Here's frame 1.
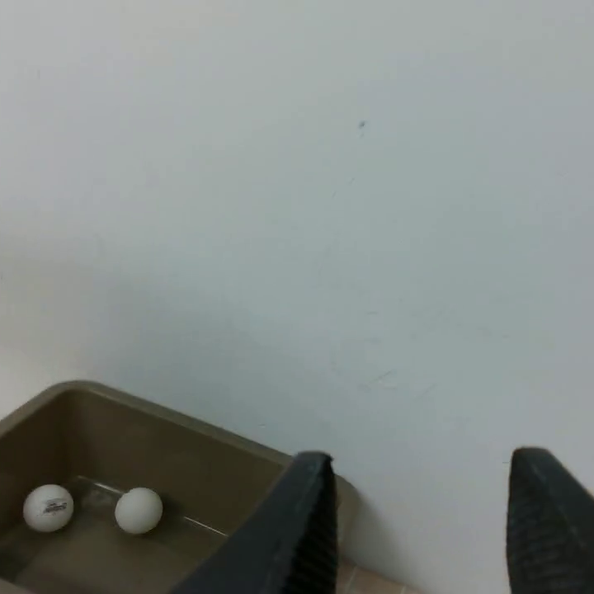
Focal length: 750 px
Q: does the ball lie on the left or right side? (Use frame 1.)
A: left
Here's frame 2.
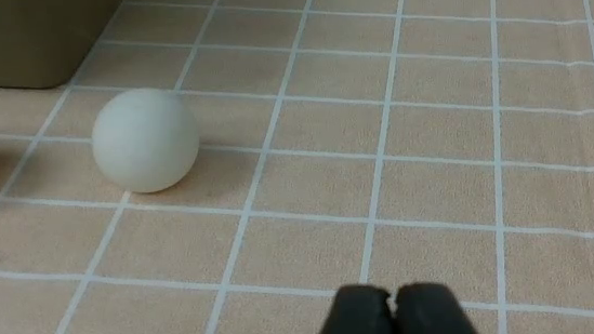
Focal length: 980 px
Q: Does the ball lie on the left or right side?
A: left
